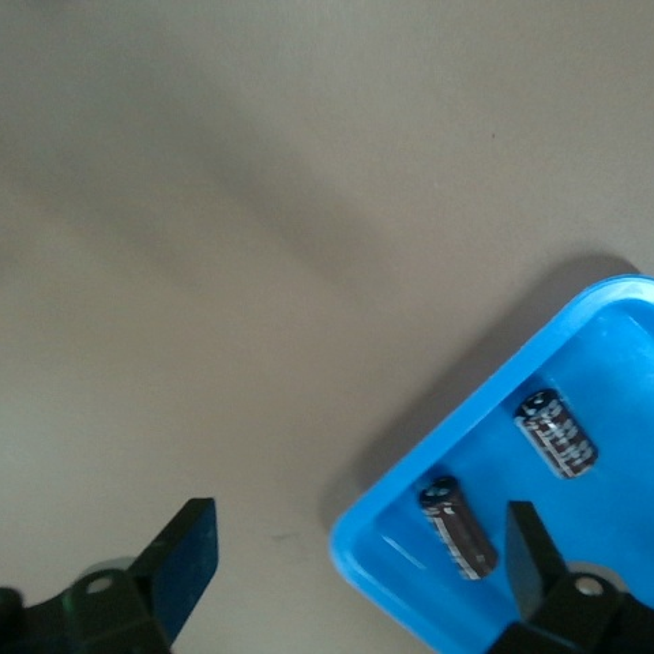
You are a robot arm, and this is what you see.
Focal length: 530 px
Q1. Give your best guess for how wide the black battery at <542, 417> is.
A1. 2.6 cm.

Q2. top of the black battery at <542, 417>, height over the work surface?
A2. 3.3 cm.

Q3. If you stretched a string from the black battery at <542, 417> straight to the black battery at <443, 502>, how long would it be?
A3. 8.1 cm.

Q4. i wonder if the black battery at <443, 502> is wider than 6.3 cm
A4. No.

